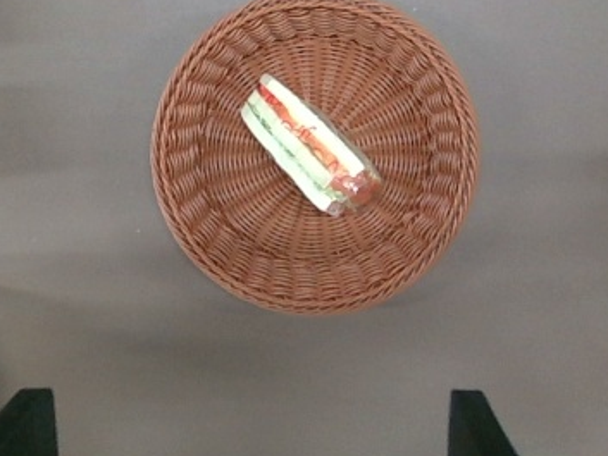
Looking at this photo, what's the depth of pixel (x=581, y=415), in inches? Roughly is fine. 27
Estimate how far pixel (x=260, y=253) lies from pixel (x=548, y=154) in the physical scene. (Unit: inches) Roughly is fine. 11
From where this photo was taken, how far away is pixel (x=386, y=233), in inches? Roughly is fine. 24
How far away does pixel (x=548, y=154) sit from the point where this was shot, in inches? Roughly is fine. 25
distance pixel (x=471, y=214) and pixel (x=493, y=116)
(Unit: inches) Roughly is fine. 4
